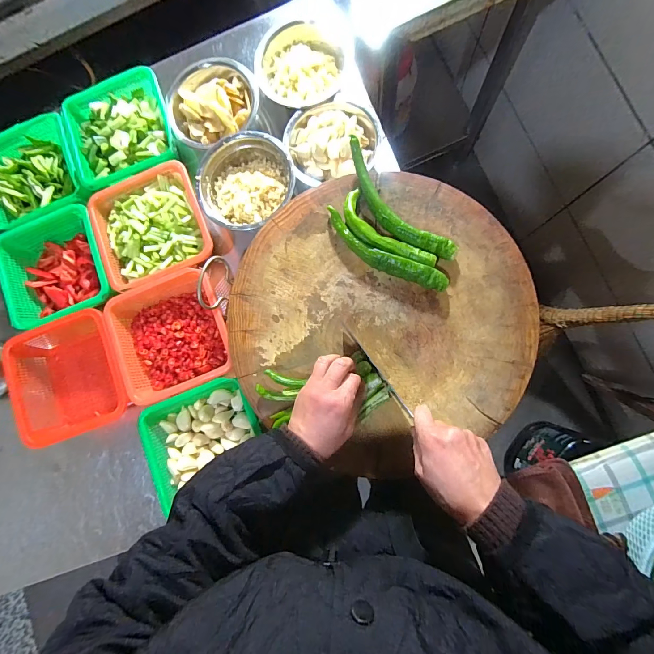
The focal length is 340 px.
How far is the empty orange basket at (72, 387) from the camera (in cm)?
54.4
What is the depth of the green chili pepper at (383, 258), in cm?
45.5
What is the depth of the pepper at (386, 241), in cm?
45.4
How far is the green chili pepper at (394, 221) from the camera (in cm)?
45.5
